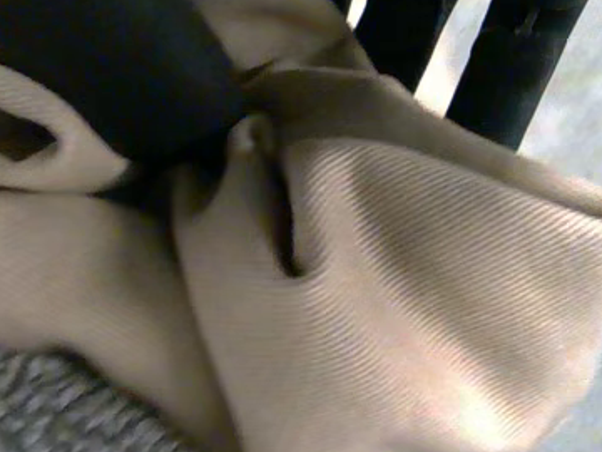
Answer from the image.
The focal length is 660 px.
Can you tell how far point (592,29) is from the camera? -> Roughly 53.0 centimeters
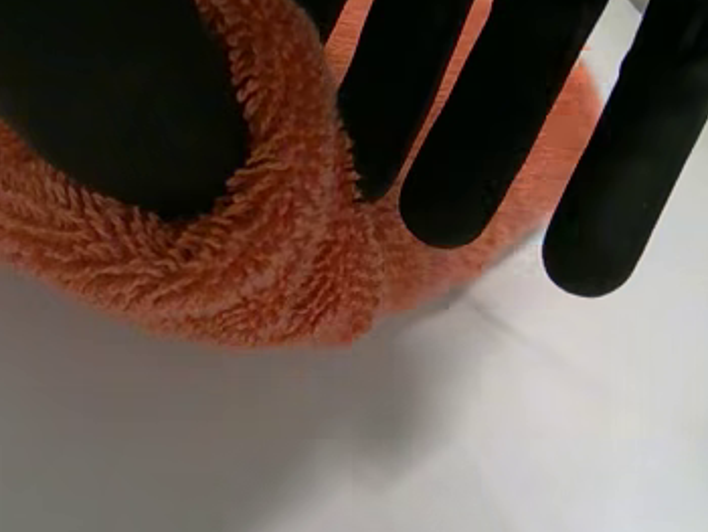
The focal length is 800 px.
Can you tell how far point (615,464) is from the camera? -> Roughly 21.0 centimeters
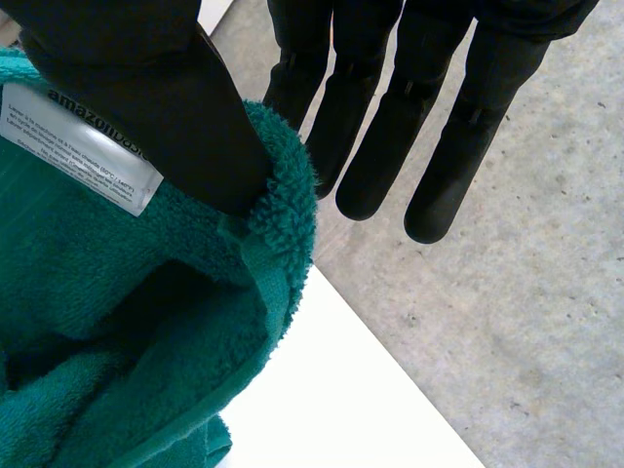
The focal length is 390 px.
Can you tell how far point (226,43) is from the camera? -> Roughly 90.7 centimeters
